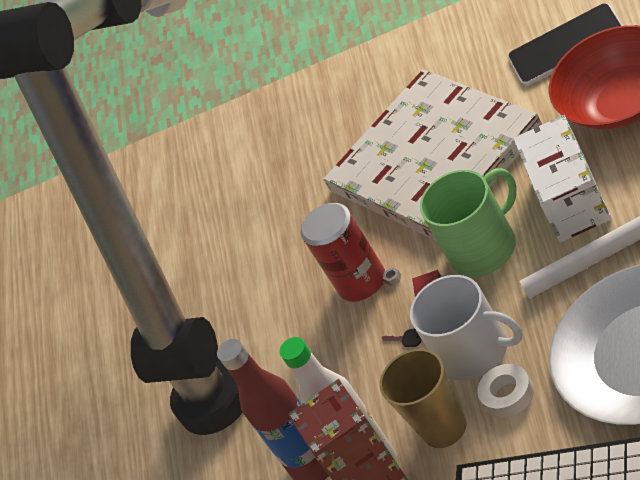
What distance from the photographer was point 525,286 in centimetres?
240.7

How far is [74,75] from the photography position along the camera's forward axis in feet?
15.370

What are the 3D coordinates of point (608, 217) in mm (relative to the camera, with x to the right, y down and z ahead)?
(345, -27, 2447)

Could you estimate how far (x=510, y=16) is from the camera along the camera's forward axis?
275.8cm

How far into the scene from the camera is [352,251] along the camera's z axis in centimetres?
247.4

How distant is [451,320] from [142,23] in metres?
2.420

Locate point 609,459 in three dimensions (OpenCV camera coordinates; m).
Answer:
(0.314, 0.238, 2.213)

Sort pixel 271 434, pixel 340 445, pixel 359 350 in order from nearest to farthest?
pixel 340 445 → pixel 271 434 → pixel 359 350

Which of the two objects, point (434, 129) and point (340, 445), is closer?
point (340, 445)

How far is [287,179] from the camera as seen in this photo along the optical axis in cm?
273.3

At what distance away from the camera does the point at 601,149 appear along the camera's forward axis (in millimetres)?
2532

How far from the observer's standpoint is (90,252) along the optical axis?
9.195ft

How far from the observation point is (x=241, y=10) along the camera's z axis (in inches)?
180.46

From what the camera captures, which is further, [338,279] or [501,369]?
[338,279]

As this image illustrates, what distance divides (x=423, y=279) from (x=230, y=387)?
269mm

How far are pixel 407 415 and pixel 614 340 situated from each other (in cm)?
25.5

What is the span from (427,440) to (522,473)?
0.131 m
